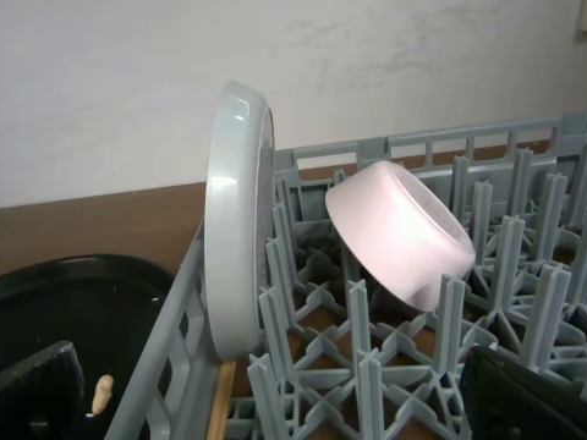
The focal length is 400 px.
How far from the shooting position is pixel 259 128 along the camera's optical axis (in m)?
0.218

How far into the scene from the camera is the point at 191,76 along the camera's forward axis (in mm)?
563

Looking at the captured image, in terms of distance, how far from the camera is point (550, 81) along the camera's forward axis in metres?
0.560

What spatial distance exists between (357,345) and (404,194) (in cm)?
10.3

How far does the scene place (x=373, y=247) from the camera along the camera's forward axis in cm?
26.1

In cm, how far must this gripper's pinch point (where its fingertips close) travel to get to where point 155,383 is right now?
12.1

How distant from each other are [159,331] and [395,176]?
184 mm

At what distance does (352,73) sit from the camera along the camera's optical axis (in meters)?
0.559

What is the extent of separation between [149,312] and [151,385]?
0.655ft

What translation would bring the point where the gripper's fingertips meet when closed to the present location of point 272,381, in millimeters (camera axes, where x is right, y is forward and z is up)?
(-4, 106, -47)

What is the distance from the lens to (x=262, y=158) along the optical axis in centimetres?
22.5

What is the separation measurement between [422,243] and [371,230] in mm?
33

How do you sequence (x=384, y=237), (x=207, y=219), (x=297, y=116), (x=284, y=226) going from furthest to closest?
(x=297, y=116) → (x=284, y=226) → (x=384, y=237) → (x=207, y=219)

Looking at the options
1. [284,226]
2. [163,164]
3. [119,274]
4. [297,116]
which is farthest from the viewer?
[163,164]

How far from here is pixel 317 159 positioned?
1.511 ft

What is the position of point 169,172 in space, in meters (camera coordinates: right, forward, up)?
(-0.203, 0.636, 0.077)

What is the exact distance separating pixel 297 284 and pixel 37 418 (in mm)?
286

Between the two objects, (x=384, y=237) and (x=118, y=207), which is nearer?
(x=384, y=237)

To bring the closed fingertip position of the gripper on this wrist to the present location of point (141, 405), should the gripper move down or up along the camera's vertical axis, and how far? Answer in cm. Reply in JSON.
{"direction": "down", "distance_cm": 4.9}

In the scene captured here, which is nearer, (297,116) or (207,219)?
(207,219)

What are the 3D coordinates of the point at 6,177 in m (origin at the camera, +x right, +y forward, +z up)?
(-0.495, 0.646, 0.073)

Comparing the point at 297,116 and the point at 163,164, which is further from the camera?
the point at 163,164

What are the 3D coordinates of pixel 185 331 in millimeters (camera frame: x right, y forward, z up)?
(-69, 248, -71)

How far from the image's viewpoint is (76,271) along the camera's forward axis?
42.5 cm

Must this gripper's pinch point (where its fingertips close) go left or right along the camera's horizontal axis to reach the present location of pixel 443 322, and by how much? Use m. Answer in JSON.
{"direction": "right", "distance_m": 0.096}

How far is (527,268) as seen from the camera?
341 mm

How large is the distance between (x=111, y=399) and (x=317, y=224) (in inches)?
10.12
